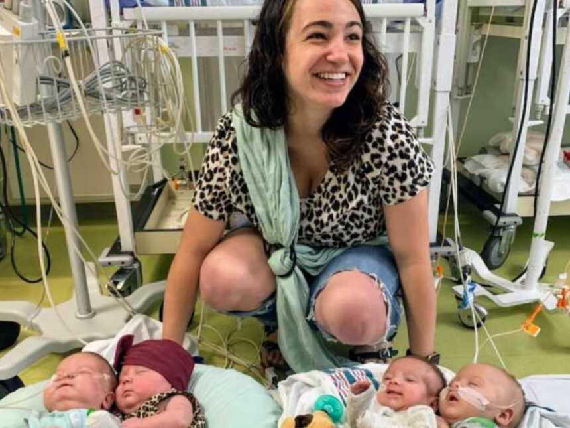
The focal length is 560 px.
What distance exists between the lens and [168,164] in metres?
2.33

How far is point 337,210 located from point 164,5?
684 mm

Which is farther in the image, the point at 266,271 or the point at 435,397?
the point at 266,271

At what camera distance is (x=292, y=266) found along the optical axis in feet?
3.98

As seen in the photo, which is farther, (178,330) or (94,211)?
(94,211)

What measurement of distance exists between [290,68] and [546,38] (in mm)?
888

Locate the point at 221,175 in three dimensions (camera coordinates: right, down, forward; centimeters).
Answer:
(-14, -9, 123)

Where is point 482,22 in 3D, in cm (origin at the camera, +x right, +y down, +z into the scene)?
(73, -70, 204)

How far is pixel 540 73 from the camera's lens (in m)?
1.60

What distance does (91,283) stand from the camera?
1657mm

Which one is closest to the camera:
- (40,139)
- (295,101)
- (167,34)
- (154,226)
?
(295,101)

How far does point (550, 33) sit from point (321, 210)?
0.88m

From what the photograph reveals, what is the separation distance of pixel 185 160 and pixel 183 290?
35.1 inches

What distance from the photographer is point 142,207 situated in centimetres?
182

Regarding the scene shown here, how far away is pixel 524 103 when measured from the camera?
1.54 metres

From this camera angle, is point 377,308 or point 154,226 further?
point 154,226

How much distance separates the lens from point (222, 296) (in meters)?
1.20

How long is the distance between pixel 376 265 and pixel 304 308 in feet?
0.60

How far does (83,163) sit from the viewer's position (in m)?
2.23

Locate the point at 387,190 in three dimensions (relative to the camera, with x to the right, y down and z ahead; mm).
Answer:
(213, -50, 1153)

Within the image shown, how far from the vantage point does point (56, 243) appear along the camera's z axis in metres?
2.14

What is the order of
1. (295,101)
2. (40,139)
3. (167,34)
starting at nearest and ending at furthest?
1. (295,101)
2. (167,34)
3. (40,139)

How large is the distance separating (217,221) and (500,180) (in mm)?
1069
